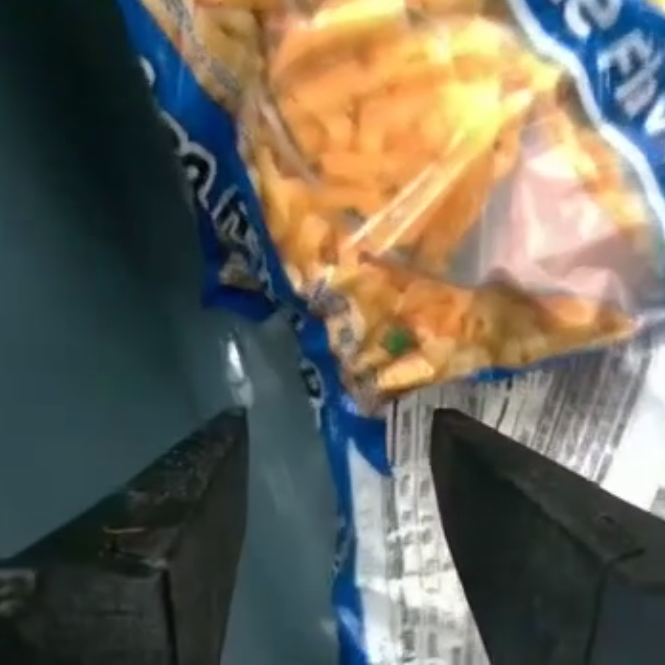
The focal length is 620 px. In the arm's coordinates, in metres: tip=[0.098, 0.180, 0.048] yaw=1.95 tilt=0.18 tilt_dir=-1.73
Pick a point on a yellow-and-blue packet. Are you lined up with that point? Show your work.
Yellow-and-blue packet: pixel (508, 167)
Where the gripper would land: (344, 420)
Error right in the image ≈ 0.023 m
Error up in the image ≈ 0.046 m
Image right, in the arm's axes = (cos(yaw), sin(yaw)) = (cos(1.95), sin(1.95)) = (-0.370, 0.929)
Image up, in the arm's axes = (-sin(yaw), cos(yaw)) = (-0.929, -0.370)
Move = error right × image right + error up × image up = 0.023 × (-0.370, 0.929) + 0.046 × (-0.929, -0.370) = (-0.051, 0.004) m
Target = tip + move = (0.098, 0.180) + (-0.051, 0.004) = (0.047, 0.184) m
Distance to move = √((-0.051)² + 0.004²) = 0.051 m
Lined up (within 0.02 m)? 0.051 ≥ 0.02, so no
